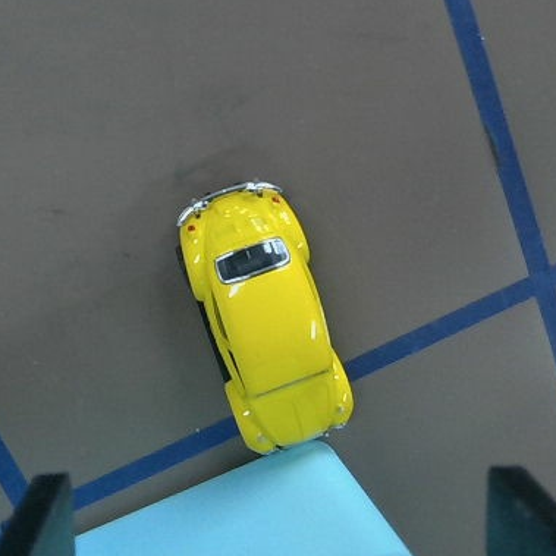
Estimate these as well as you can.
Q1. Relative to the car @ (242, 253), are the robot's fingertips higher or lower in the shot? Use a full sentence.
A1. In the shot, the robot's fingertips appear lower than the car @ (242, 253).

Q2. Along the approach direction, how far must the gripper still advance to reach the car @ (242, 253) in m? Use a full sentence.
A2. The axial distance from the jaws to the car is 0.084m.

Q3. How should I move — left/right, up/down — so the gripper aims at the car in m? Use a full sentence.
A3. Lining the jaws up with the car requires a translation of 0.006m left and 0.046m up.

